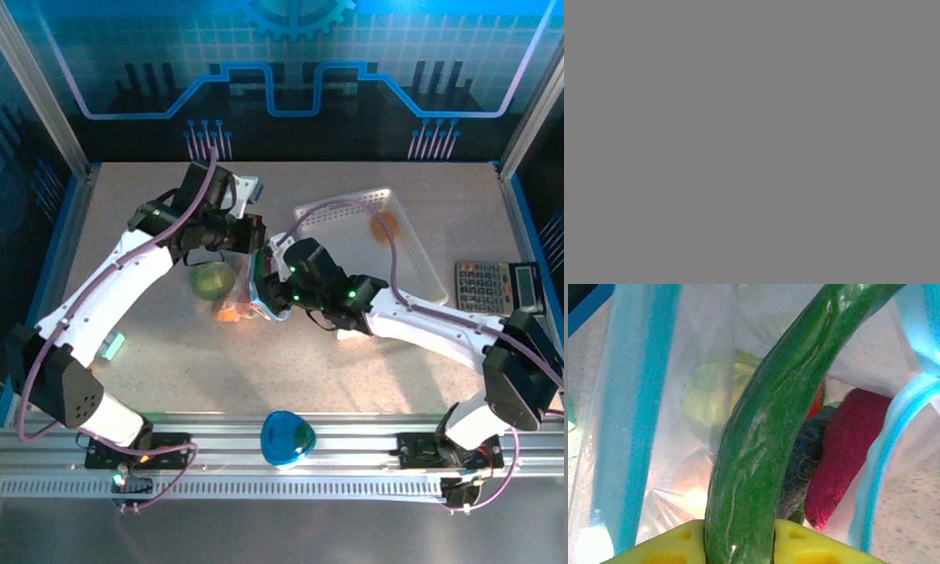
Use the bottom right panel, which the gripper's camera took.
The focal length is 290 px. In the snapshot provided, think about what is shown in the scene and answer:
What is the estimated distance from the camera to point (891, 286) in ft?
0.223

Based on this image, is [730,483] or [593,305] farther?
[593,305]

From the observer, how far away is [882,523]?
0.797 feet

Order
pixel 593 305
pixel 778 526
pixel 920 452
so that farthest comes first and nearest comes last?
pixel 593 305, pixel 920 452, pixel 778 526

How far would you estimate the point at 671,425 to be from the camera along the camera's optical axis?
333mm

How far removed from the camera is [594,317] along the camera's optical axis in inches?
18.81

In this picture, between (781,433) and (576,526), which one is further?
(576,526)

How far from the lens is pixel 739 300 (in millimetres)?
409

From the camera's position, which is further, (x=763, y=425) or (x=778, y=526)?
(x=778, y=526)

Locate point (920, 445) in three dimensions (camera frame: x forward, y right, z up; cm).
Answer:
(26.5, 14.6, -1.9)

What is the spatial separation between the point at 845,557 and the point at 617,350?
433mm

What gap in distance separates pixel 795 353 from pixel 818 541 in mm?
47

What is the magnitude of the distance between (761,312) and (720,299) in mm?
75

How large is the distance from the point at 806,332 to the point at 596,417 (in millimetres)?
373

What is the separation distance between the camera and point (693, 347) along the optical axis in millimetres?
383

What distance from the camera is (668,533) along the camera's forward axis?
0.259ft

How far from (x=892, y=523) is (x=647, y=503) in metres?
0.229

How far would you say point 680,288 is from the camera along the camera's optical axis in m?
0.450

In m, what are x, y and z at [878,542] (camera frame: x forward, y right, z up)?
(0.237, 0.099, -0.095)

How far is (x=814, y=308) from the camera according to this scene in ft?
0.218

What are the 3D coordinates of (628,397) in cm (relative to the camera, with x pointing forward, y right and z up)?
(36.3, -15.9, 3.4)

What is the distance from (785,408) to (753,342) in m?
0.315

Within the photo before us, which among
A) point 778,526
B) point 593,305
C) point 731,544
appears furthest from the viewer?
point 593,305
